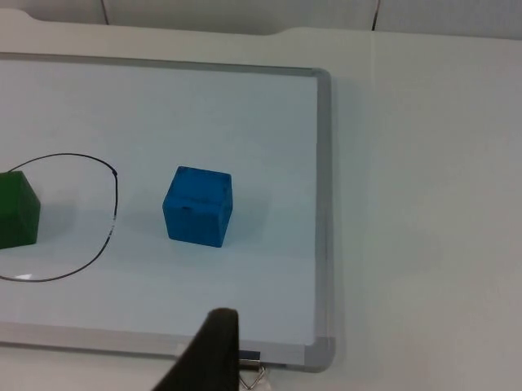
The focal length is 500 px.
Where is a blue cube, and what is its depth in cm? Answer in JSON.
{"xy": [198, 199], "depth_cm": 42.9}
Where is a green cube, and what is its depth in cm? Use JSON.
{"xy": [19, 199], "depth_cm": 43.3}
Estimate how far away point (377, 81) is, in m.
0.631
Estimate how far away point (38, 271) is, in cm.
44.5
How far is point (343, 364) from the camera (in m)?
0.394
